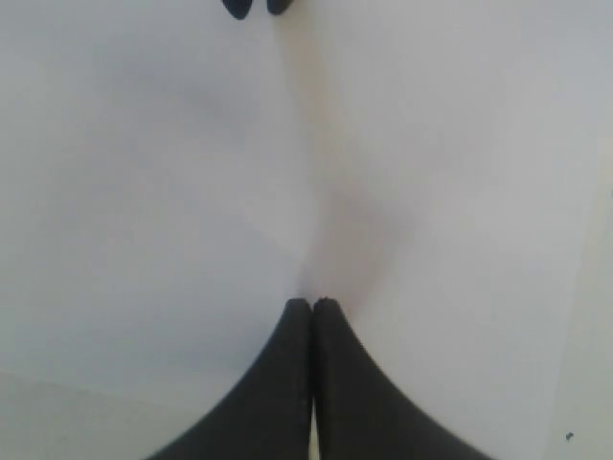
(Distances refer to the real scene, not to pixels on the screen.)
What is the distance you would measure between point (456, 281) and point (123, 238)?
0.335 ft

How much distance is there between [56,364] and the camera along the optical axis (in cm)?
11.4

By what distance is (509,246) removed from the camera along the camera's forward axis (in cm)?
16.1

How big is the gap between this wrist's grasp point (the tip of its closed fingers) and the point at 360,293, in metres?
0.03

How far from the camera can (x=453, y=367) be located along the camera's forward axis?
0.15m

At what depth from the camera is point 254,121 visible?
0.14m

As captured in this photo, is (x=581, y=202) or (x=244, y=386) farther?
(x=581, y=202)

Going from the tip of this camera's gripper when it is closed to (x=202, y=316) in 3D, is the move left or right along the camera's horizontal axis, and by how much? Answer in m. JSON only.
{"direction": "left", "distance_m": 0.029}

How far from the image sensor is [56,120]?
119 mm

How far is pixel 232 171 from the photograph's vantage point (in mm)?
132

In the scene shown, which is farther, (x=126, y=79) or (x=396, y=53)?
(x=396, y=53)

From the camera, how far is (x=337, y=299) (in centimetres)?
13.9

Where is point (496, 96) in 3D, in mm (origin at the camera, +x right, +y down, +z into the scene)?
(67, -39, 165)

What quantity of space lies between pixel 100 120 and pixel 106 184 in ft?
0.06

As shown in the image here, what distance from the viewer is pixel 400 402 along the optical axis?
2.92 inches

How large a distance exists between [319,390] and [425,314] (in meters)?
0.07

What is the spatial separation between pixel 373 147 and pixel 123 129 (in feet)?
0.24

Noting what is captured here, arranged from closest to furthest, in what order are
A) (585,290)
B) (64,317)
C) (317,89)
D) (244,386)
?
1. (244,386)
2. (64,317)
3. (317,89)
4. (585,290)

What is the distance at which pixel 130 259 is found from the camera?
0.12 m

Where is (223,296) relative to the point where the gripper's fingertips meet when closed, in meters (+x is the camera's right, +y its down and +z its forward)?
(-0.024, -0.008, 0.009)

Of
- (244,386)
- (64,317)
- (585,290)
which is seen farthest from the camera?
(585,290)

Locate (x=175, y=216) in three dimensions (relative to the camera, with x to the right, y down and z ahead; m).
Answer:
(-0.034, 0.002, 0.126)

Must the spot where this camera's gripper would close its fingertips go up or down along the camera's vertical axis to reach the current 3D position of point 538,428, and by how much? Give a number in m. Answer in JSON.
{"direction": "down", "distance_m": 0.042}

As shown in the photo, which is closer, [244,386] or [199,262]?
[244,386]

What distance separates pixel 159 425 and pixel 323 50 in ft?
0.38

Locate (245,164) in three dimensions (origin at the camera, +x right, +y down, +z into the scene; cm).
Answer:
(-1.7, -1.3, 13.4)

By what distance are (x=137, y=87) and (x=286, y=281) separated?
6.6cm
